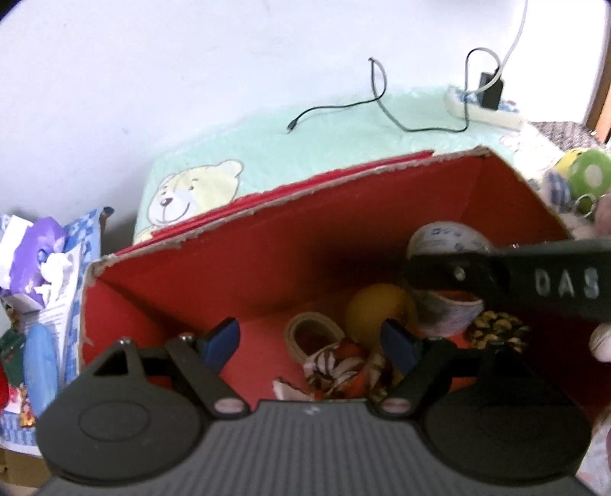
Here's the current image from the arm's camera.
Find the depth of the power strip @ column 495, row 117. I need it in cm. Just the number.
41.1
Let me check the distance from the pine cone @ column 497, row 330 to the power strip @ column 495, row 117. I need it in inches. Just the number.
17.5
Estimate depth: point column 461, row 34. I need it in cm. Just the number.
41.7
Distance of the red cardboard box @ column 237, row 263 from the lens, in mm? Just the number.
182
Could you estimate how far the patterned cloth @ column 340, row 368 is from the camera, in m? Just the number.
0.166
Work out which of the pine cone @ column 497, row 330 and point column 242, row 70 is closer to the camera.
pine cone @ column 497, row 330
